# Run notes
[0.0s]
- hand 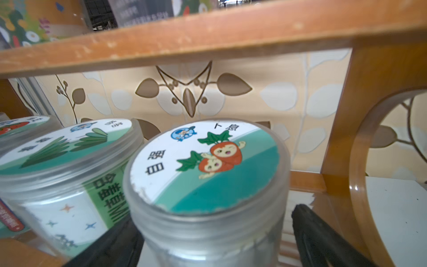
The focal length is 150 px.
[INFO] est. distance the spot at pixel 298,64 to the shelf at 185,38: 33.7 cm.
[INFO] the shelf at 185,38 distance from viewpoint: 4.2 cm.
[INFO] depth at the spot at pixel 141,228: 6.3 cm.
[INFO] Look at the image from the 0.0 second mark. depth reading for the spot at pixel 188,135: 9.6 cm.
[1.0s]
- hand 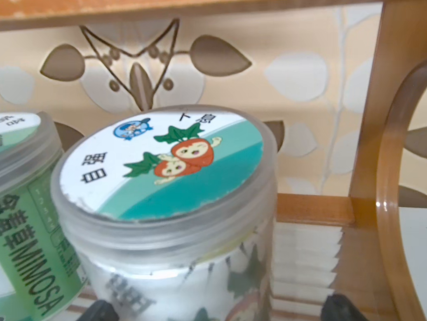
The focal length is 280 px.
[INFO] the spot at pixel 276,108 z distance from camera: 39.6 cm.
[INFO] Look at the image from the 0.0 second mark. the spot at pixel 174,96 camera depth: 41.5 cm.
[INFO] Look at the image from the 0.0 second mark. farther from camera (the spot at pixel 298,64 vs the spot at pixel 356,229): The spot at pixel 298,64.
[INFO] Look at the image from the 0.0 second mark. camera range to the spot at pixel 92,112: 52.2 cm.
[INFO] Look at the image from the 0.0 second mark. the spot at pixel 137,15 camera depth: 6.3 cm.
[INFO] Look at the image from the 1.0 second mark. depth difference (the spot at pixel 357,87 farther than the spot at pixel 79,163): 25.7 cm.
